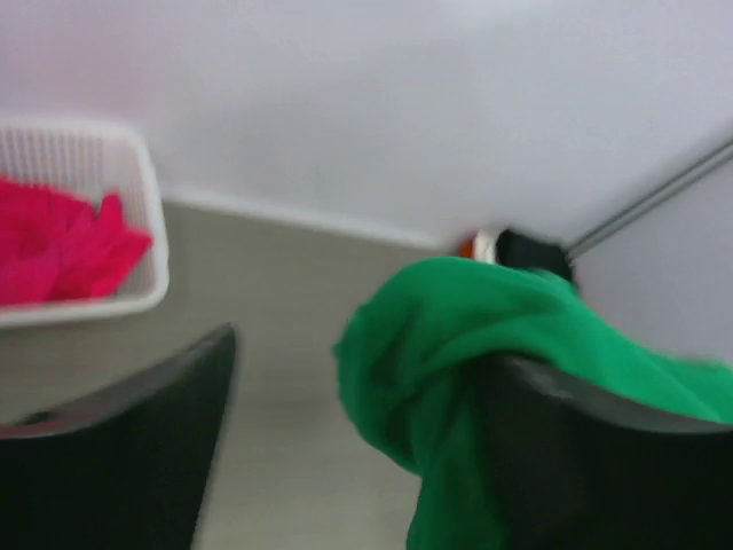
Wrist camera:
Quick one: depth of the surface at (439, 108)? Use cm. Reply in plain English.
In camera coordinates, the surface at (439, 108) has a depth of 61.0 centimetres.
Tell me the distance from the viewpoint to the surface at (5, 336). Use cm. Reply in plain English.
From the viewpoint of this photo, the surface at (5, 336) is 50.7 centimetres away.
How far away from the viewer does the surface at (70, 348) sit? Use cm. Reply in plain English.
The surface at (70, 348) is at a depth of 53.1 centimetres.
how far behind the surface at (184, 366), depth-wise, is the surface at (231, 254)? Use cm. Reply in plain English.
Compared with the surface at (184, 366), the surface at (231, 254) is farther from the lens by 59.1 centimetres.
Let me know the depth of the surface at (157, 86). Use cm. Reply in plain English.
Measured from the camera, the surface at (157, 86) is 53.2 centimetres away.
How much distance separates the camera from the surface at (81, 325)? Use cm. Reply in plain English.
The depth of the surface at (81, 325) is 54.9 centimetres.
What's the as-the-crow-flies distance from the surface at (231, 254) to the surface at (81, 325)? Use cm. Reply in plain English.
A straight line from the surface at (231, 254) to the surface at (81, 325) would be 22.4 centimetres long.
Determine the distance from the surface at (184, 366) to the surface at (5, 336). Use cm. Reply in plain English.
The distance of the surface at (184, 366) from the surface at (5, 336) is about 55.0 centimetres.
